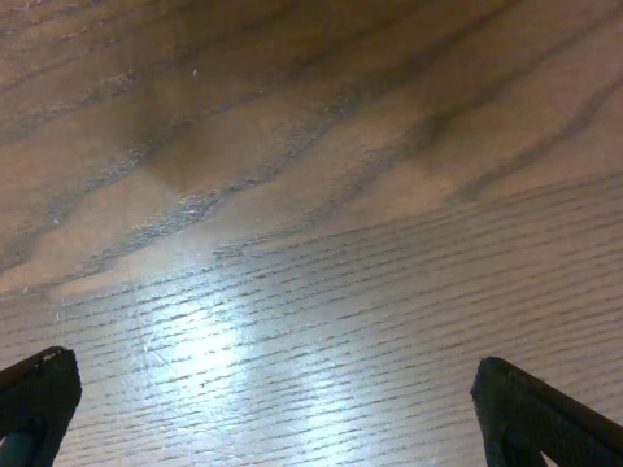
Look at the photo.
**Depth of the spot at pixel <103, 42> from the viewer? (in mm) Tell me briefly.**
In camera coordinates, the spot at pixel <103, 42> has a depth of 122mm.

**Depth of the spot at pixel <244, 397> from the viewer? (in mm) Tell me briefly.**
In camera coordinates, the spot at pixel <244, 397> has a depth of 162mm.

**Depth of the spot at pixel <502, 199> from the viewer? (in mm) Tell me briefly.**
In camera coordinates, the spot at pixel <502, 199> has a depth of 142mm.

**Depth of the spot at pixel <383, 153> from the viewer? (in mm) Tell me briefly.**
In camera coordinates, the spot at pixel <383, 153> has a depth of 136mm.

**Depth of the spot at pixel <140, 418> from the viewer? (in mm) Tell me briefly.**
In camera coordinates, the spot at pixel <140, 418> has a depth of 164mm.

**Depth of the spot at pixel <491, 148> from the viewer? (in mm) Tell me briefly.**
In camera coordinates, the spot at pixel <491, 148> has a depth of 137mm.

